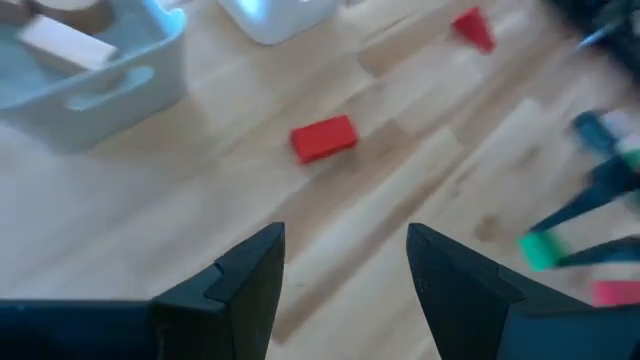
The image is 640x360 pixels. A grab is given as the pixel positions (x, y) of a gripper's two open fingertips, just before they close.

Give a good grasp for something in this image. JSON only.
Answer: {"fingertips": [[311, 118], [334, 165]]}

